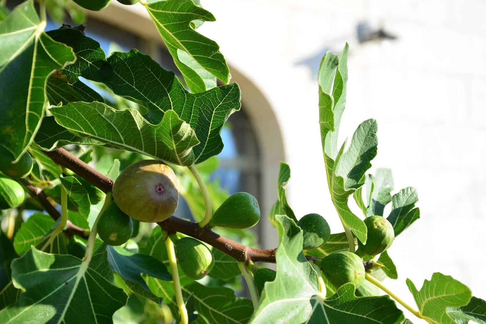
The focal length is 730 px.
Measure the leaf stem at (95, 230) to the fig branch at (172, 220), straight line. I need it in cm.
5.2

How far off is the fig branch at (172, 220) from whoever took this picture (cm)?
48.7

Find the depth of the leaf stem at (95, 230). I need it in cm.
46.4

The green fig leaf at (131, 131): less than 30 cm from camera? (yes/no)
No.

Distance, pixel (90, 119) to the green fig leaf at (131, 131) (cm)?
2.8

